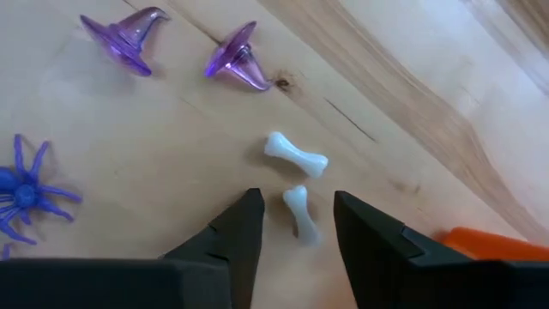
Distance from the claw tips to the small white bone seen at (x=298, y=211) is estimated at 0.3 cm.
